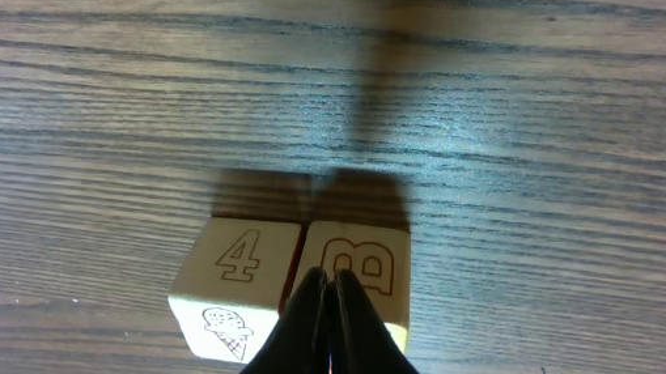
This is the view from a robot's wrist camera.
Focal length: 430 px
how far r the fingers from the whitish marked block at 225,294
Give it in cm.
Measured from the fingertips, the whitish marked block at 225,294 is 2.9 centimeters away.

